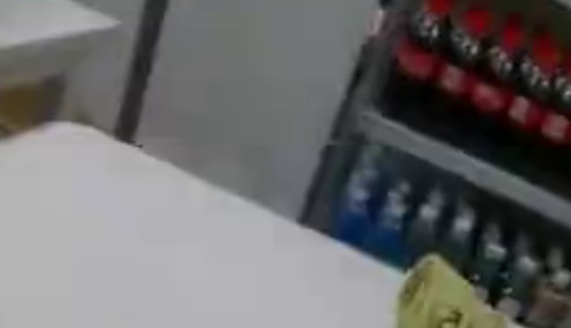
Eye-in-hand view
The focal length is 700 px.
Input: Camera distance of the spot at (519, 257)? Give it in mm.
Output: 1342 mm
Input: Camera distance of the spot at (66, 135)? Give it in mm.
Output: 669 mm
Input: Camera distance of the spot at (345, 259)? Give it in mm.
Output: 624 mm
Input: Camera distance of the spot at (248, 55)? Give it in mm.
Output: 1990 mm
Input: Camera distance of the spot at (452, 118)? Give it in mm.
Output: 1318 mm
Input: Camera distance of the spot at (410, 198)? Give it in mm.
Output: 1423 mm
